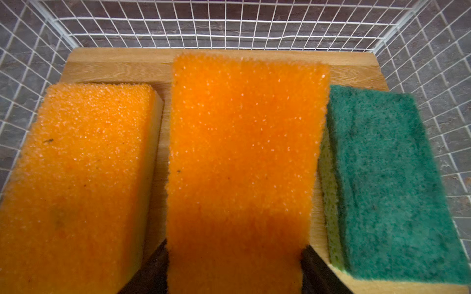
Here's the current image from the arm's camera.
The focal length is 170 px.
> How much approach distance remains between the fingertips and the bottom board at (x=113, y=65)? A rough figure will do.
10 centimetres
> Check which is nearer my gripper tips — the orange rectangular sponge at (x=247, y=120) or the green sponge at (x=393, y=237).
The orange rectangular sponge
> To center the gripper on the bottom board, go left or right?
Left
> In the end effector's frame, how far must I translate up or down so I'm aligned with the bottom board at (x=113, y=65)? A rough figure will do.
8 centimetres up
